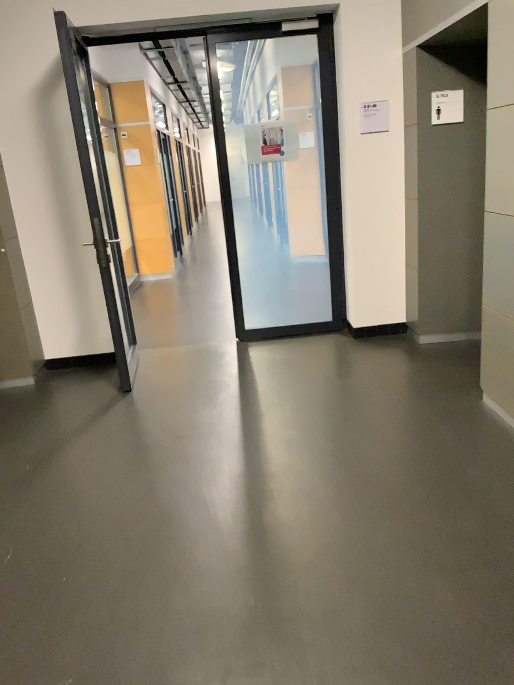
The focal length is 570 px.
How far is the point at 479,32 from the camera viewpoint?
3.25m

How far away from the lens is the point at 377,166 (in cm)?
430

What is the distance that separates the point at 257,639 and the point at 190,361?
2835mm

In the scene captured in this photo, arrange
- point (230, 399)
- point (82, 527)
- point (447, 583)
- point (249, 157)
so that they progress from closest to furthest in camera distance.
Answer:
point (447, 583) < point (82, 527) < point (230, 399) < point (249, 157)

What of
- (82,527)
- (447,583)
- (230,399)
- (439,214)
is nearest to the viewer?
(447,583)

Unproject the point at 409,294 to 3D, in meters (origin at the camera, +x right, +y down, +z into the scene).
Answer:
(1.21, -0.32, 4.45)

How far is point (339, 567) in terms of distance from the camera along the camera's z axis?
2088mm

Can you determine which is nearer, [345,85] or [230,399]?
[230,399]

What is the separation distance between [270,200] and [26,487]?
9.38 ft

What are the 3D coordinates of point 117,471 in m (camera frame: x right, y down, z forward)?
(-0.71, 0.70, 2.93)

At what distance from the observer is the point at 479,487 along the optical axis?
2486 mm

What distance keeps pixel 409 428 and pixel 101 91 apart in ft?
10.6

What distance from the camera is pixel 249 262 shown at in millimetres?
4902

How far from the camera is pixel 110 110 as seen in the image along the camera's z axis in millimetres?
4316

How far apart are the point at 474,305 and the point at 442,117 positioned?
1393 millimetres

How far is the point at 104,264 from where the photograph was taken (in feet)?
12.3

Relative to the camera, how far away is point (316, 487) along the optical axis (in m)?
2.61

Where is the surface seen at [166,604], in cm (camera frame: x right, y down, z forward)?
(-31, 95, 199)

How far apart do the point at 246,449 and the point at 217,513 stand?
0.58 m

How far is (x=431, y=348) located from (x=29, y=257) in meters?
3.13

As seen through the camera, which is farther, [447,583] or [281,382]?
[281,382]

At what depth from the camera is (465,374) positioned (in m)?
3.76

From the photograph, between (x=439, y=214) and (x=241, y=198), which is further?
(x=241, y=198)
